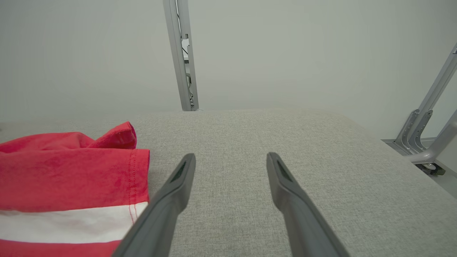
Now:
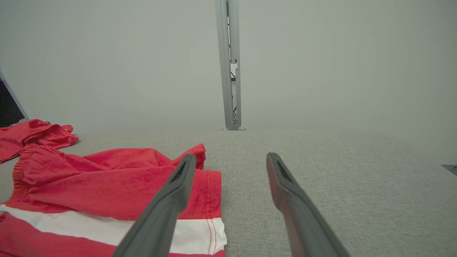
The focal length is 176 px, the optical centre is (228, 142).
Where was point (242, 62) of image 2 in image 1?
[194, 37]
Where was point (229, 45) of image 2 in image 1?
[177, 15]
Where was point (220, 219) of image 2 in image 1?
[145, 203]
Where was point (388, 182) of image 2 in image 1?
[325, 153]
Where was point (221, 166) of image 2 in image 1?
[160, 148]
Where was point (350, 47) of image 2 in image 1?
[302, 25]
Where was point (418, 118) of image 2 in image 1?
[364, 96]
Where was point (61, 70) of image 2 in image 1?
out of view
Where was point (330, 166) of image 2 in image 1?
[273, 141]
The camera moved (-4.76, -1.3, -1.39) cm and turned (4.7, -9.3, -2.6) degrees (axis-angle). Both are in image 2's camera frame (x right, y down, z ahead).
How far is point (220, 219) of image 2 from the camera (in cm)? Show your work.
Same point in image 1: (145, 203)
Lens distortion: small
Corrected for the turn = (145, 203) rotated by (-4.7, 9.3, 2.6) degrees = (173, 212)
Disparity in x = 173 − 220 = -47 px
Pixels from centre = 173 − 228 = -55 px
Depth = (focal length × move right − pixels from centre × move ahead) ÷ disparity = (176 × (-4.76) − (-55) × (-1.39)) ÷ (-47) = (-837.76 − 76.45) ÷ (-47) = -914.21 ÷ (-47) = 19.5 cm
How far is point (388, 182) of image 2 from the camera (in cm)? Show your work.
Same point in image 1: (325, 153)
Lens distortion: too large to triangulate
Depth by eye ≈ 24.7 cm
